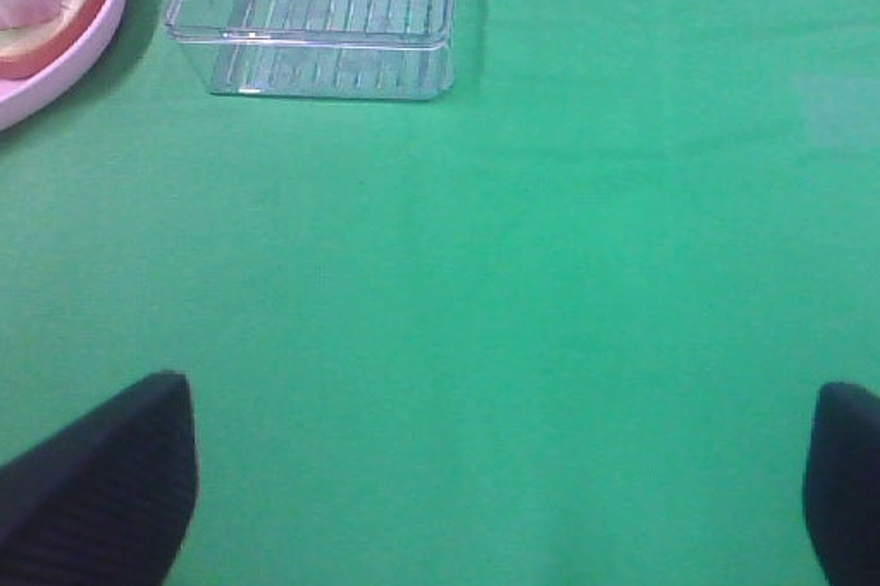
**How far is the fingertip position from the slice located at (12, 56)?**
~39.5 centimetres.

